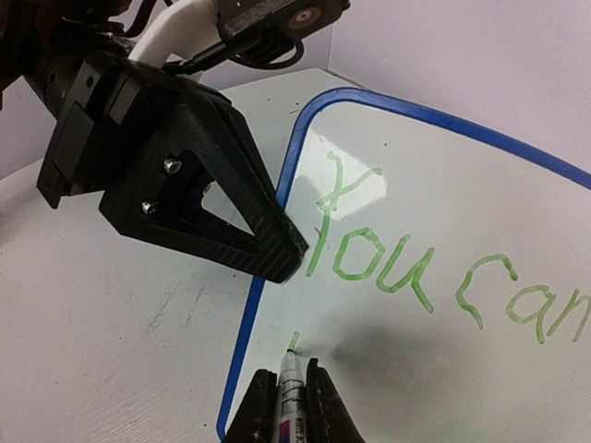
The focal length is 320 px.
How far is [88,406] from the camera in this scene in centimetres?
18.3

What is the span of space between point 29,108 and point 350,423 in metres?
0.543

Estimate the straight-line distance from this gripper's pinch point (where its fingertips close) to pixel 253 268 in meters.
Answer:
0.050

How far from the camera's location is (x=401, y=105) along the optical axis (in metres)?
0.107

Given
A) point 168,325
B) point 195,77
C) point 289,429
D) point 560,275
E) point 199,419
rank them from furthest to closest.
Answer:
1. point 168,325
2. point 199,419
3. point 195,77
4. point 560,275
5. point 289,429

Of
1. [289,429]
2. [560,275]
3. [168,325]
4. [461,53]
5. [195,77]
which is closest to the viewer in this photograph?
[289,429]

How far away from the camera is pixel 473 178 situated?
10.0 centimetres

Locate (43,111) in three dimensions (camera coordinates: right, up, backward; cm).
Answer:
(-37.6, 17.0, -36.8)

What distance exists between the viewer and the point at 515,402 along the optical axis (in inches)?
3.93

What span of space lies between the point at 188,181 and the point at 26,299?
26.1 centimetres

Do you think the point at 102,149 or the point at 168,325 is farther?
the point at 168,325

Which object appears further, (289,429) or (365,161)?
(365,161)

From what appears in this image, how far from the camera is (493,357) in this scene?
0.103m

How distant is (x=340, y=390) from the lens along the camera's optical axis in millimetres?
129

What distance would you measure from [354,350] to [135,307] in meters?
0.205

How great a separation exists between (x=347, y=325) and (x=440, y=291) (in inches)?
1.58

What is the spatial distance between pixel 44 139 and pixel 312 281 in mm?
507

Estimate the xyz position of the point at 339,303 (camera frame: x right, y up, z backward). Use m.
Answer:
(0.020, -0.033, -0.124)

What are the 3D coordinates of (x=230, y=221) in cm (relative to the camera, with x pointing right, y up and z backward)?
(-6.1, 0.1, -33.1)

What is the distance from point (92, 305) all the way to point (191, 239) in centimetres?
19.4

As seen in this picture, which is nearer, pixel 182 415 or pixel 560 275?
pixel 560 275

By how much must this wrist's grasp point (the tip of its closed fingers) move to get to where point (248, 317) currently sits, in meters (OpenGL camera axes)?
(-0.021, 0.007, -0.047)

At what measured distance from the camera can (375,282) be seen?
118 millimetres

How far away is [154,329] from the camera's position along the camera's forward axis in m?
0.237

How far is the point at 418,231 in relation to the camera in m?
0.110

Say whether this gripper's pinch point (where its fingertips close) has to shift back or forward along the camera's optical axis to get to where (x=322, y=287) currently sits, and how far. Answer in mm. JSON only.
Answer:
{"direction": "forward", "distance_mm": 32}

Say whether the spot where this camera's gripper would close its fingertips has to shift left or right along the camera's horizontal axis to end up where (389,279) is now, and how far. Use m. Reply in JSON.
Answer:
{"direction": "right", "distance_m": 0.036}
